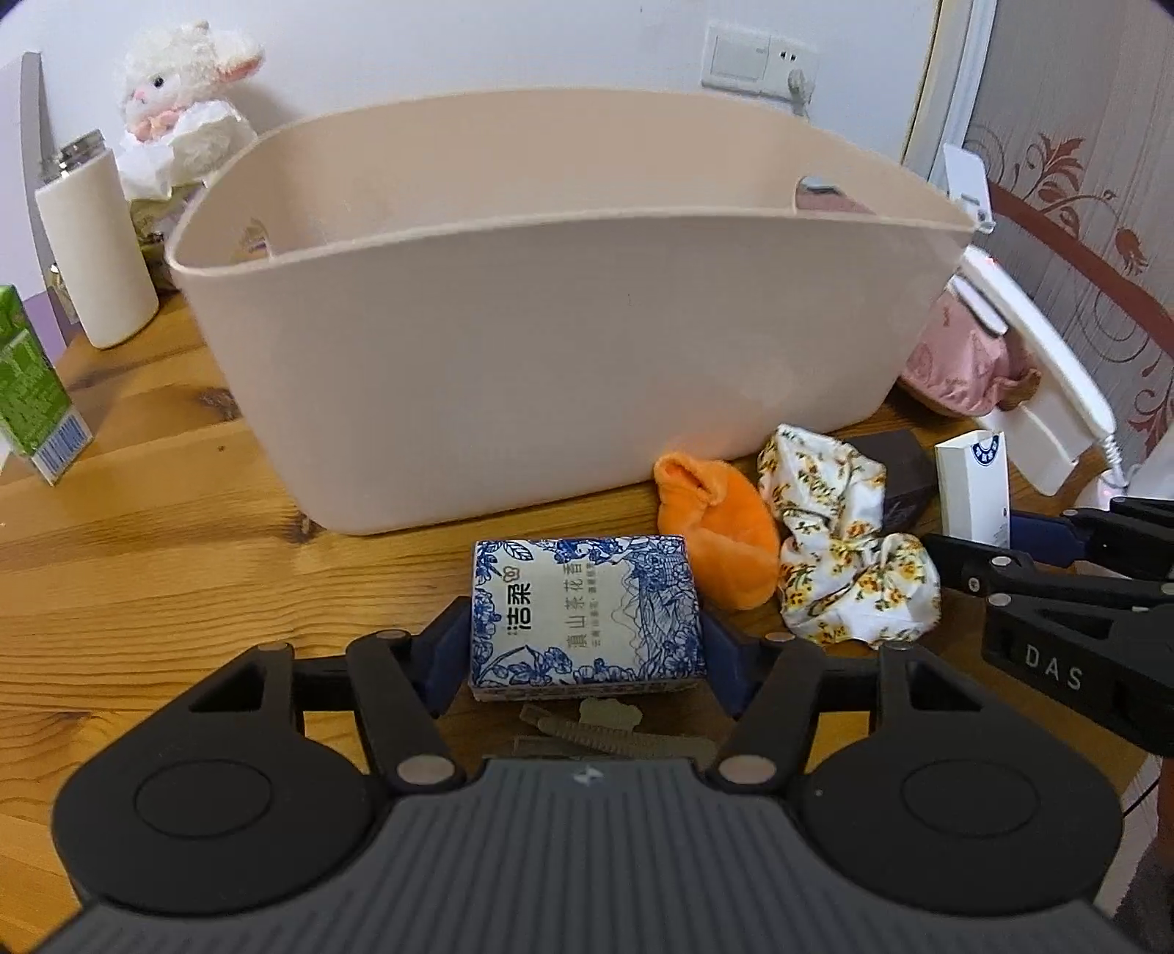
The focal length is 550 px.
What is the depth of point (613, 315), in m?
0.137
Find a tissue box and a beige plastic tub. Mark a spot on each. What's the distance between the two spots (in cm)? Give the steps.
Tissue box: pixel (569, 617), depth ≈ 14.1 cm
Beige plastic tub: pixel (486, 303), depth ≈ 12.2 cm
Difference across the image ≈ 8.0 cm
Depth difference = 14.1 - 12.2 = 1.9 cm
Total distance = √(difference across the image² + depth difference²) = √(8.0² + 1.9²) = 8.2 cm
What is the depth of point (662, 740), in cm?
15.0
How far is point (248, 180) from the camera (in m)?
0.176
